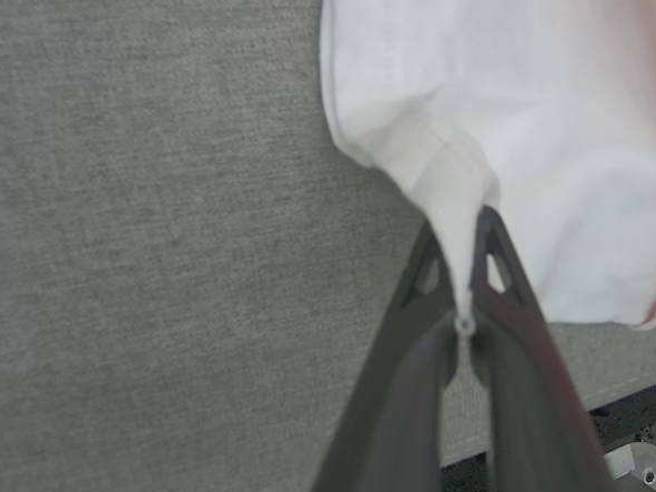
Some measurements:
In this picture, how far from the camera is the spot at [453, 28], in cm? 13.3 centimetres
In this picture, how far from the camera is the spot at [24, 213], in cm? 13.4 centimetres
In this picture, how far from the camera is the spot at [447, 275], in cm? 8.4 centimetres
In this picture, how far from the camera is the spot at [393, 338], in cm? 7.7 centimetres
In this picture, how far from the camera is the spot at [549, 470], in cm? 6.0 centimetres
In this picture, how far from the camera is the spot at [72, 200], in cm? 13.5 centimetres
